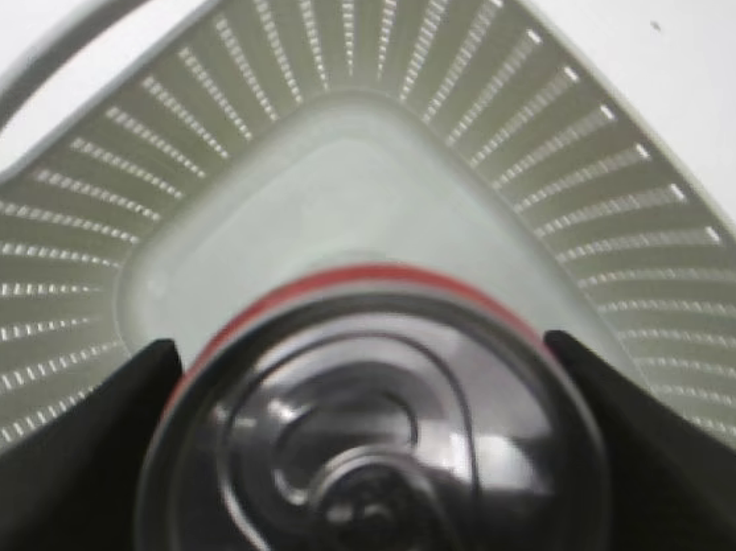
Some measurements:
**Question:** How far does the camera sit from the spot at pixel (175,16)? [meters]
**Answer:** 0.209 m or so.

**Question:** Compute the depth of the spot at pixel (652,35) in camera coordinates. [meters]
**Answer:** That's 0.213 m.

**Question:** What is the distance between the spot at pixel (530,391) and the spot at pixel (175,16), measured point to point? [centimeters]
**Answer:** Roughly 17.8 cm.

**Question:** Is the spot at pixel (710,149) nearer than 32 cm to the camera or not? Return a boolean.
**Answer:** True

